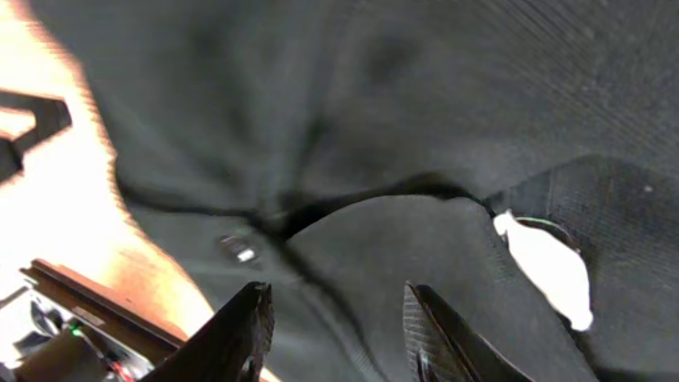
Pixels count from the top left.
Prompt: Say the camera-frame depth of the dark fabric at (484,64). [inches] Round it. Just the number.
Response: 5

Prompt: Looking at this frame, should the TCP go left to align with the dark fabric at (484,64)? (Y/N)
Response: N

